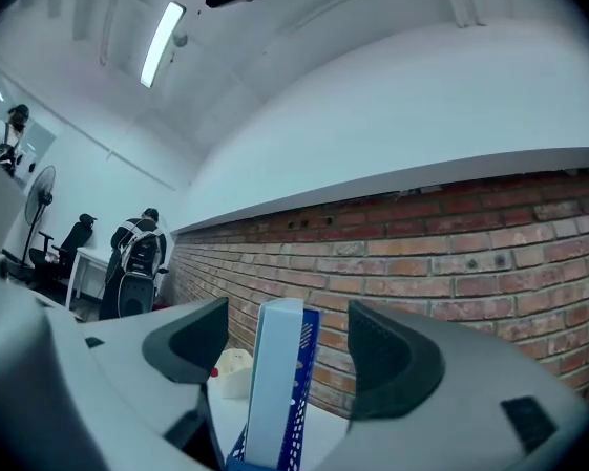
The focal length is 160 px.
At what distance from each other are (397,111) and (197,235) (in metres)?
1.841

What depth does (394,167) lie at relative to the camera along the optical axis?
372mm

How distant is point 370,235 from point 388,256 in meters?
0.092

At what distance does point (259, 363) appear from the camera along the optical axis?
0.124 metres

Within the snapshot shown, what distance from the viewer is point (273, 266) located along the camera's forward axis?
0.700 meters

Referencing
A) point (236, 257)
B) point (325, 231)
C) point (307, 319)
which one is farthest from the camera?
point (236, 257)

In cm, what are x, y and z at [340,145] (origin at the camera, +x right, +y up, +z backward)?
(17.2, 33.0, -52.3)

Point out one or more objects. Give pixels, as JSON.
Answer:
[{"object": "folder", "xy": [273, 381]}, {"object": "file holder", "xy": [299, 403]}]

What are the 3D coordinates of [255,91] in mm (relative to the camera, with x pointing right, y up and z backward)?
(-472, 1787, -1512)

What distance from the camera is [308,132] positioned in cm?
69.3

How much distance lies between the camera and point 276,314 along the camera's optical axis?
13.9cm

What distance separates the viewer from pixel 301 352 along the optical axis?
0.327 m

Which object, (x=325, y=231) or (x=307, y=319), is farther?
(x=325, y=231)

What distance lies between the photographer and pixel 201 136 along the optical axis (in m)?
2.348

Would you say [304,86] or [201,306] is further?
[304,86]

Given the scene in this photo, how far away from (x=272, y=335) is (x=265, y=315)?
0.020 meters

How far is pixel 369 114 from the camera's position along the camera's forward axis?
1.605 ft

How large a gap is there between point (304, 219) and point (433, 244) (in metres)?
0.480
